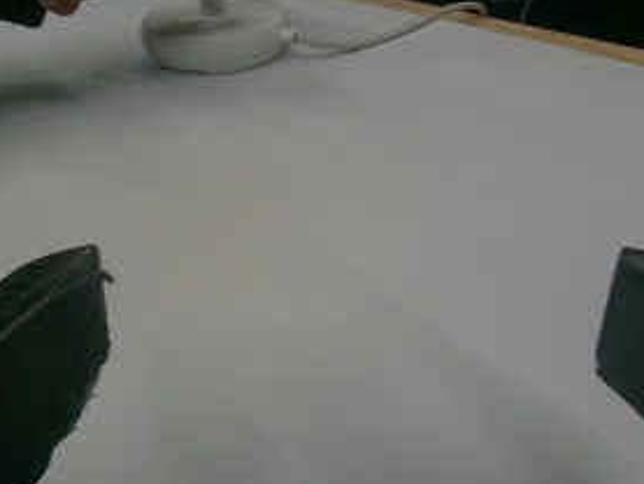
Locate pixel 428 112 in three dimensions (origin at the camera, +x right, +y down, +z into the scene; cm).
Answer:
(6.8, -8.2, 32.5)

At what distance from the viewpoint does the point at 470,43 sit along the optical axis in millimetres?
417

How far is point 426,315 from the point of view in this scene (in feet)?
0.642

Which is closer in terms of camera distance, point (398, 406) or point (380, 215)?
point (398, 406)

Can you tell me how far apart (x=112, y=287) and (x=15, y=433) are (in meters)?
0.151

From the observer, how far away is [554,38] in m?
0.425

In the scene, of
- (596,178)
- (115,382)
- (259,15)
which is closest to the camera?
(115,382)

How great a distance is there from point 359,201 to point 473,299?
0.078 meters

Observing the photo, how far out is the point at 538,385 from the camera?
0.172 metres

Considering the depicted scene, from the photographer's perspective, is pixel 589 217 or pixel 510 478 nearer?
pixel 510 478

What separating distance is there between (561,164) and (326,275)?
15.4 centimetres

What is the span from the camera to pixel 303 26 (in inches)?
17.86

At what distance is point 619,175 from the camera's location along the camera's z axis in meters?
0.269

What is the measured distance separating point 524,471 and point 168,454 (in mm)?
106

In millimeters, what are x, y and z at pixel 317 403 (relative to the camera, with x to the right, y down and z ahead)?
(-2, 53, 166)

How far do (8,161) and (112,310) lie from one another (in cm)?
14.9

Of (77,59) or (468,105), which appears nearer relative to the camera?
(468,105)

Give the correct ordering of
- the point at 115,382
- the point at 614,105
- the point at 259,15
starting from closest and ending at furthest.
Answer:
the point at 115,382
the point at 614,105
the point at 259,15

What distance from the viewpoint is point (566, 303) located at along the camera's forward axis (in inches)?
7.91

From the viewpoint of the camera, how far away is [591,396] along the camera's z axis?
0.554 ft

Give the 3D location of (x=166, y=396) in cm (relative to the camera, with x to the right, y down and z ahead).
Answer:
(-5.2, 5.2, 16.8)

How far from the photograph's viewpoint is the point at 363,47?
41.2 centimetres

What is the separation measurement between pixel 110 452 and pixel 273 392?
2.11 inches
